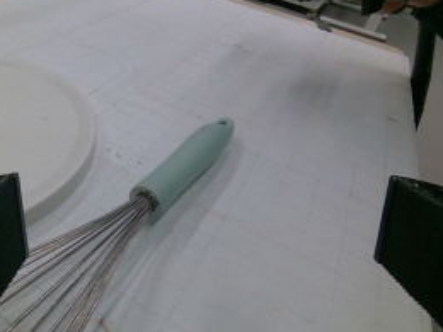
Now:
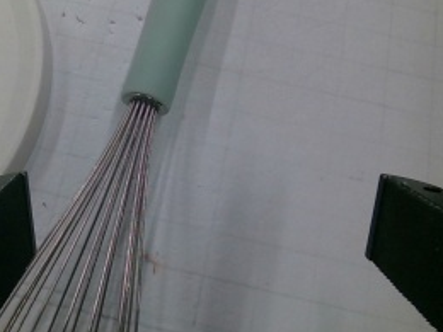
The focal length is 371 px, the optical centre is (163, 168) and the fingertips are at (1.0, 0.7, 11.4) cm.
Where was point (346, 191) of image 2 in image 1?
[297, 328]
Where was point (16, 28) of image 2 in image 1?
[75, 142]
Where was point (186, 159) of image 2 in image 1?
[163, 259]
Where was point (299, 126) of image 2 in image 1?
[262, 265]
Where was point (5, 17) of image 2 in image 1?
[71, 136]
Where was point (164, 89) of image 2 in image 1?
[164, 196]
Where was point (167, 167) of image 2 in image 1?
[146, 260]
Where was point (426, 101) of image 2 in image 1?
[374, 281]
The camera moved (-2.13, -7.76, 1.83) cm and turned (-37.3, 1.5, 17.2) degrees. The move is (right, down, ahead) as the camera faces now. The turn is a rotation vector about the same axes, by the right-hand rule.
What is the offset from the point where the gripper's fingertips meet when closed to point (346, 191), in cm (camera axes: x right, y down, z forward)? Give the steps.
Same point in image 1: (297, 328)
Lens distortion: small
Corrected for the turn = (297, 328) rotated by (37.3, -1.5, -17.2) degrees = (286, 35)
Parallax in y = 35 - 191 = -156 px
Pixels from centre = 35 - 168 = -133 px
Depth = (focal length · move down - pixels from centre · move ahead) / parallax = (371 · (-7.76) - (-133) · 1.83) / (-156) = (-2878.96 - (-243.39)) / (-156) = -2635.57 / (-156) = 16.9 cm
Right of the camera = (x - centre x) · depth / focal length = (346 - 163) · 16.9 / 371 = 8.3 cm
Down from the camera = (y - centre y) · depth / focal length = (191 - 168) · 16.9 / 371 = 1.0 cm
From the fingertips = (right, down, depth) - fingertips = (8.3, 1.0, 16.9) - (1.0, 0.7, 11.4) = (7.3, 0.3, 5.5) cm
Would closing now pinch that exact spot? no
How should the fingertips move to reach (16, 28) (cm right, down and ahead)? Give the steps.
Same point in image 1: (75, 142)
Lens distortion: small
Corrected for the turn = (75, 142) rotated by (37.3, -1.5, -17.2) degrees = (-12, -110)
Parallax in y = -110 - 28 = -138 px
Pixels from centre = -110 - 168 = -278 px
Depth = (focal length · move down - pixels from centre · move ahead) / parallax = (371 · (-7.76) - (-278) · 1.83) / (-138) = (-2878.96 - (-508.74)) / (-138) = -2370.22 / (-138) = 17.2 cm
Right of the camera = (x - centre x) · depth / focal length = (16 - 163) · 17.2 / 371 = -6.8 cm
Down from the camera = (y - centre y) · depth / focal length = (28 - 168) · 17.2 / 371 = -6.5 cm
From the fingertips = (right, down, depth) - fingertips = (-6.8, -6.5, 17.2) - (1.0, 0.7, 11.4) = (-7.8, -7.2, 5.8) cm
Would closing now pinch that exact spot? no
